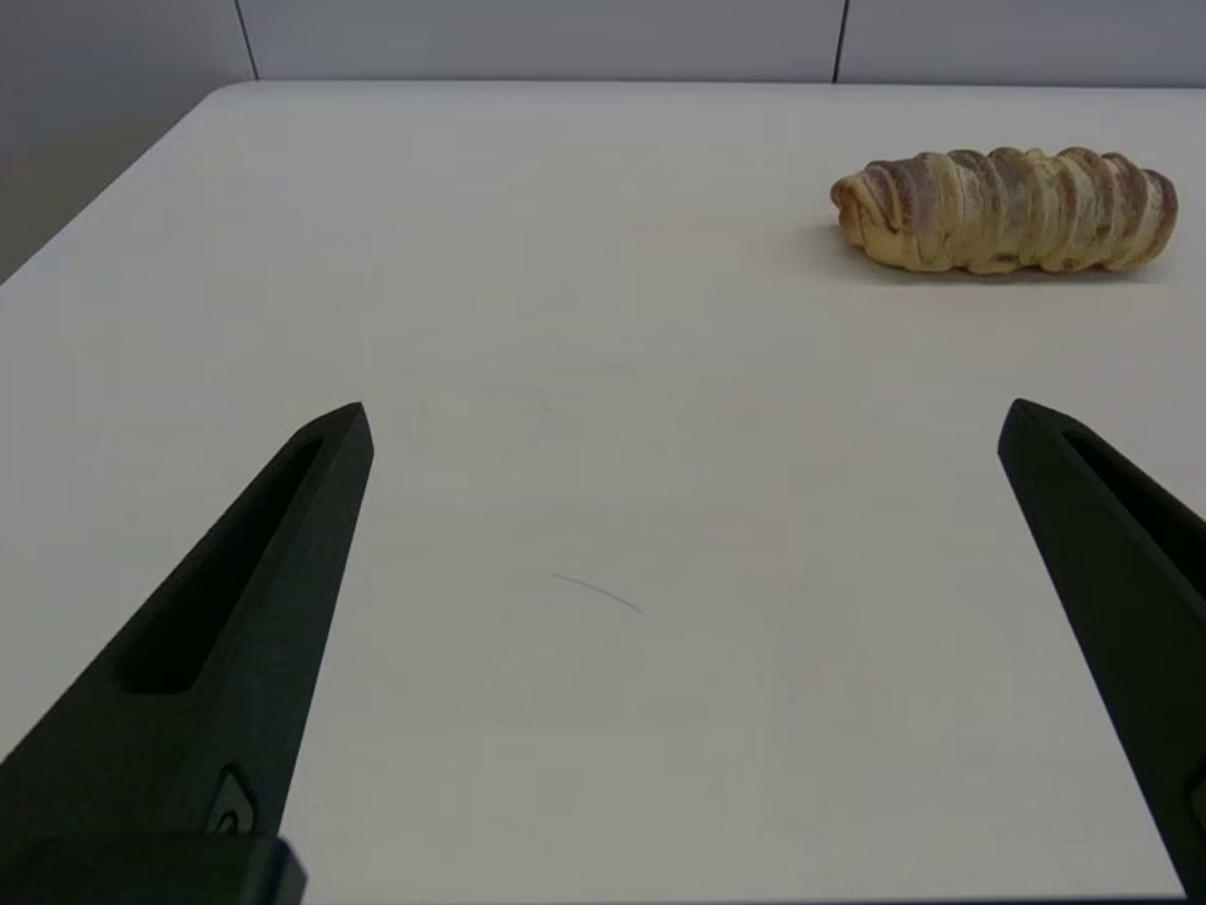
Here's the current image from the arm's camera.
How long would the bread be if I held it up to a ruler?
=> 14.8 cm.
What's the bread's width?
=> 5.6 cm.
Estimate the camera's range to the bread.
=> 36.7 cm.
